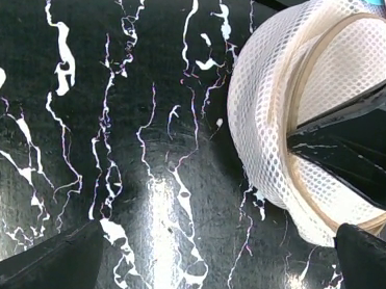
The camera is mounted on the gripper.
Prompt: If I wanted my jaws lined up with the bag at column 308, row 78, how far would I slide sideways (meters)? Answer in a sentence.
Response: The TCP must translate sideways to align with the bag at column 308, row 78, by 0.058 meters right.

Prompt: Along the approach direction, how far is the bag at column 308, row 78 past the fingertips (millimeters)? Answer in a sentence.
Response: Ignoring sideways offset, the bag at column 308, row 78 is ahead of the fingertips along the tool axis by 153 millimeters.

